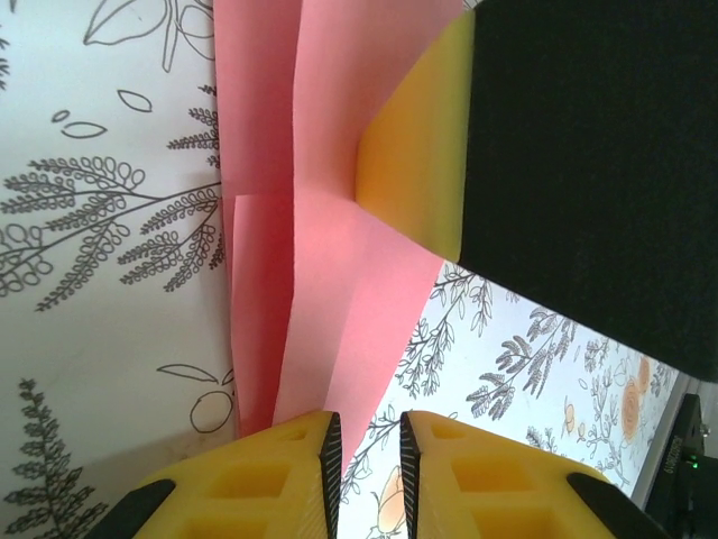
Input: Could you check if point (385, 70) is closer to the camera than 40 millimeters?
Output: no
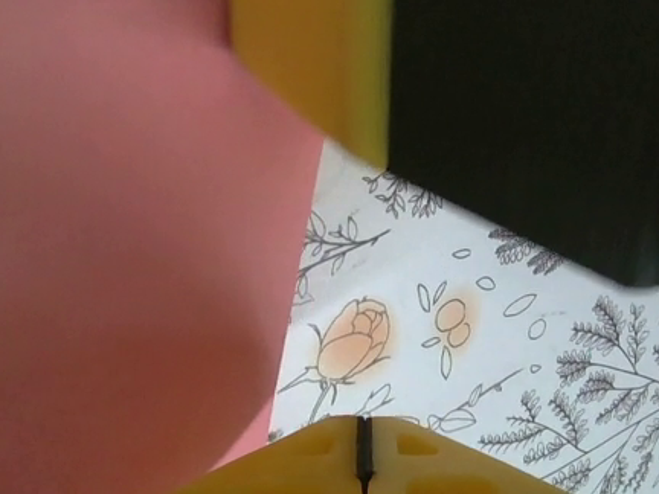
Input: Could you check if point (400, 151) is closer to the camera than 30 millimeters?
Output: no
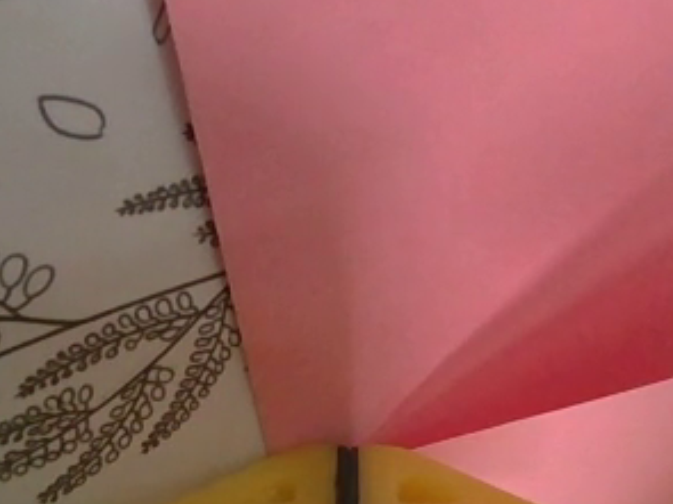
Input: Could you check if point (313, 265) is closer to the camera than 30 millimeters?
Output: no
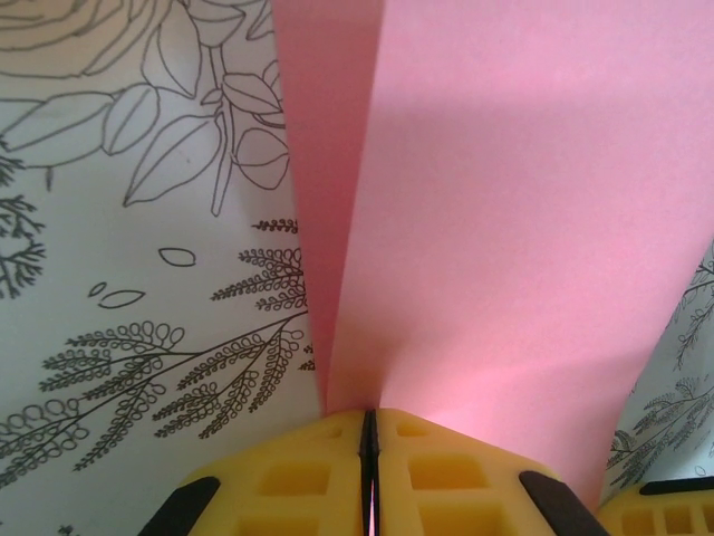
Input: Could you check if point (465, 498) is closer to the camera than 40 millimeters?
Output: no
